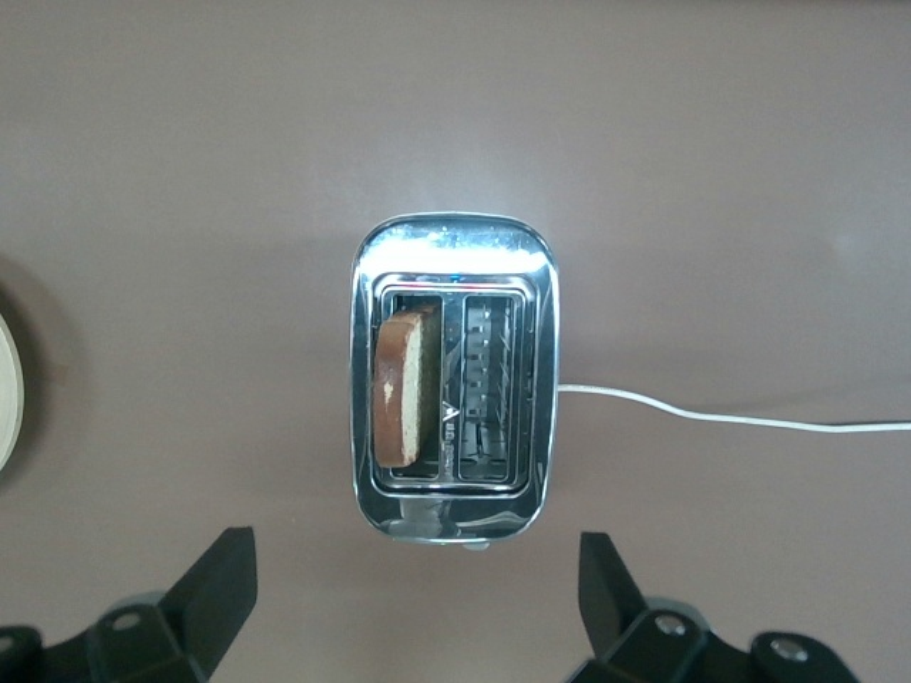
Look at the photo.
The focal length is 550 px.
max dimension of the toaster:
9.8 inches
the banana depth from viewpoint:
not in view
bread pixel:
(403, 387)
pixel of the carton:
not in view
